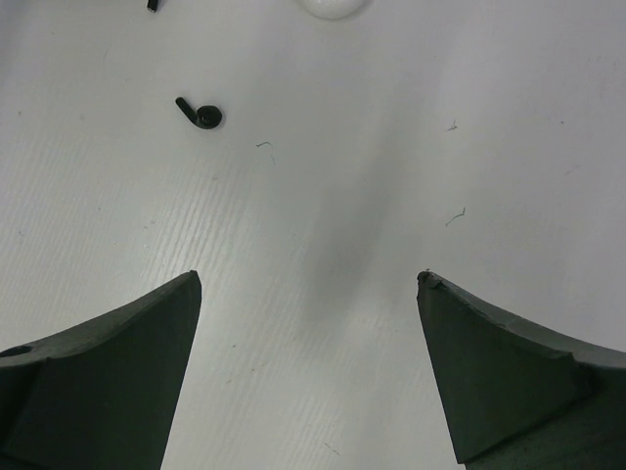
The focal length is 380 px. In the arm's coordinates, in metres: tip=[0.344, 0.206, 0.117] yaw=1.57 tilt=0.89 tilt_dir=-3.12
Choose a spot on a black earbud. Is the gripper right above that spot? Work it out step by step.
Black earbud: at (207, 117)
Going straight down, the gripper lands at: (313, 261)
Error right in the image ≈ -0.067 m
Error up in the image ≈ 0.093 m
Image right, in the arm's axes = (cos(yaw), sin(yaw)) = (cos(1.57), sin(1.57)) = (0.001, 1.000)
Image up, in the arm's axes = (-sin(yaw), cos(yaw)) = (-1.000, 0.001)
Move = error right × image right + error up × image up = -0.067 × (0.001, 1.000) + 0.093 × (-1.000, 0.001) = (-0.093, -0.067) m
Target = tip + move = (0.344, 0.206) + (-0.093, -0.067) = (0.251, 0.139) m
Length of the move = √((-0.093)² + (-0.067)²) = 0.115 m
Lined up (within 0.02 m)? 0.115 ≥ 0.02, so no
